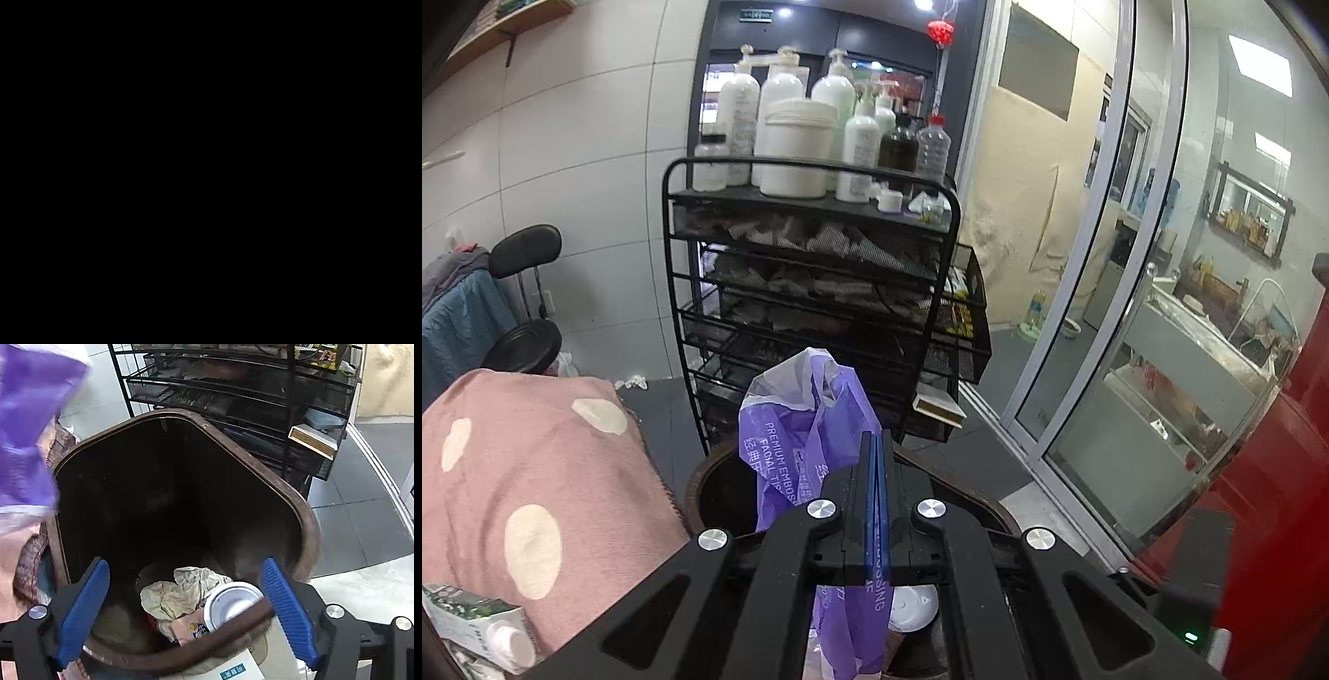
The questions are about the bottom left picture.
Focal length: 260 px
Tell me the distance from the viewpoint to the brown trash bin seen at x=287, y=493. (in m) Around 0.213 meters
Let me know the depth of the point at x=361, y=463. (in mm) Around 1110 millimeters
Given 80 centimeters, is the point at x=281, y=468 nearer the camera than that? Yes
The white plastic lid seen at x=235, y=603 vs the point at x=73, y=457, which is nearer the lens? The point at x=73, y=457
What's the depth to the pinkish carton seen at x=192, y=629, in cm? Around 36.8 centimeters
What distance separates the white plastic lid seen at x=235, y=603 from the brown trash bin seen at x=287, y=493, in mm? Around 207 millimeters
